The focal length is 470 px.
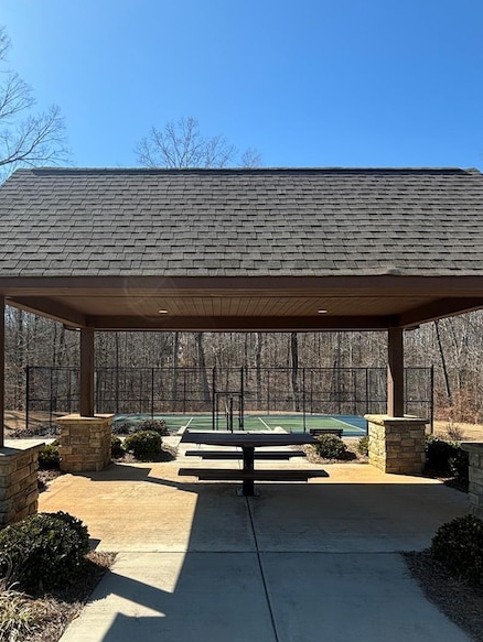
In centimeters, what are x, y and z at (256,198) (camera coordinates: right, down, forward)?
(20, -175, 697)

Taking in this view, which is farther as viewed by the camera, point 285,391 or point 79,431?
point 285,391

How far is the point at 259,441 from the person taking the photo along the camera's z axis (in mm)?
6653

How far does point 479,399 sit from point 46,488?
2192 cm

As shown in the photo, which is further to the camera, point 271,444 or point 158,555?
point 271,444

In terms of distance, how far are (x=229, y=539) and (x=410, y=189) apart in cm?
557

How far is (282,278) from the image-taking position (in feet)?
16.5

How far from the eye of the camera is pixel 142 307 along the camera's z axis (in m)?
7.98

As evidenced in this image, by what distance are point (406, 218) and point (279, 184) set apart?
212 centimetres

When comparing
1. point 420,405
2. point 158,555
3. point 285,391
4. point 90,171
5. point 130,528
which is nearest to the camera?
point 158,555

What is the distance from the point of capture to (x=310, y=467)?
9.15m

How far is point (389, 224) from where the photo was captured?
622 cm

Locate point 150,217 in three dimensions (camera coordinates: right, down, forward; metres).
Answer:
(-1.21, -1.35, 6.27)

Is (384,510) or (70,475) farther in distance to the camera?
(70,475)

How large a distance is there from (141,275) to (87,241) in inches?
42.8

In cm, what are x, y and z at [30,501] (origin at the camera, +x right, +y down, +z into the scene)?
(-241, 206, 503)

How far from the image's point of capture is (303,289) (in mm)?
5079

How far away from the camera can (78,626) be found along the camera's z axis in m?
3.14

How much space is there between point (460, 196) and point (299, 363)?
75.2ft

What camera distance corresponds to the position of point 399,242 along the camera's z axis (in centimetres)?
577

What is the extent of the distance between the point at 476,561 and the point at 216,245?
4.09 meters

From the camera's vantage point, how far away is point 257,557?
4.47 meters

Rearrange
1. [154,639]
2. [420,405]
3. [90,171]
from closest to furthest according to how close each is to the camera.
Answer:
1. [154,639]
2. [90,171]
3. [420,405]
